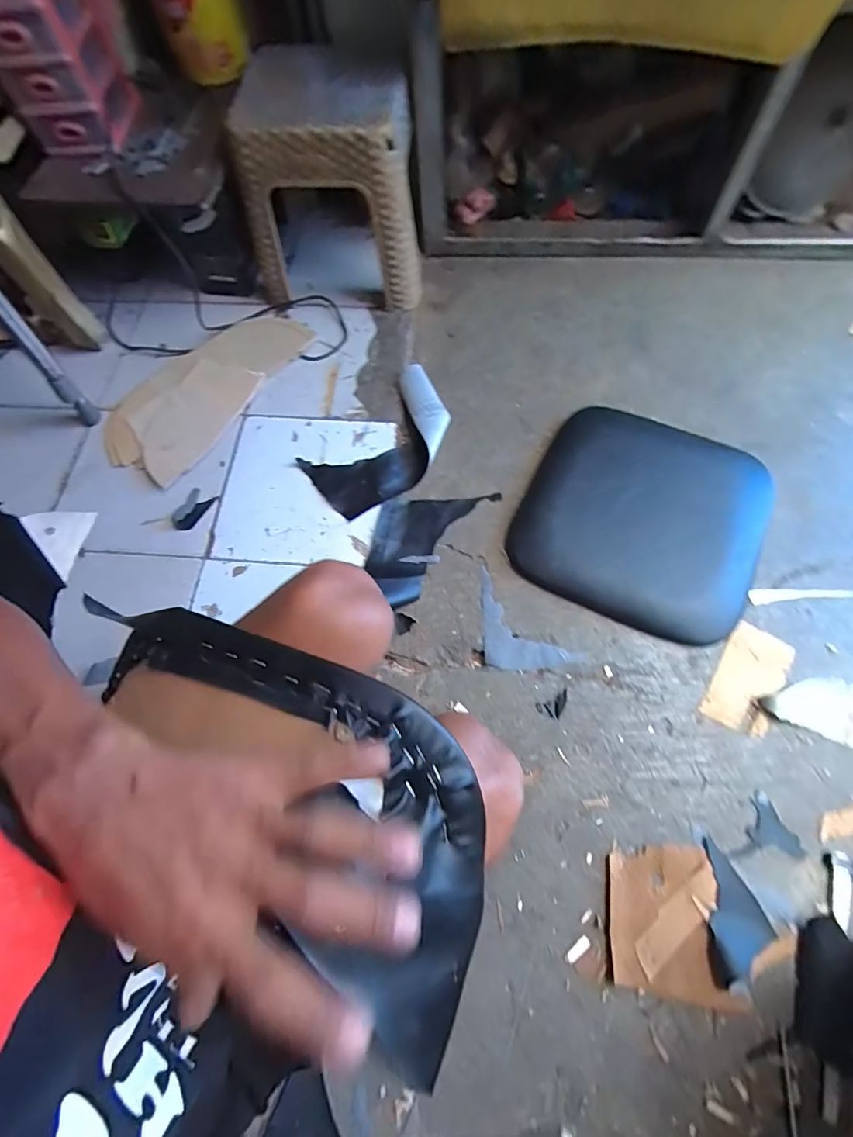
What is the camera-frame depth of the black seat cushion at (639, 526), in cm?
76.1
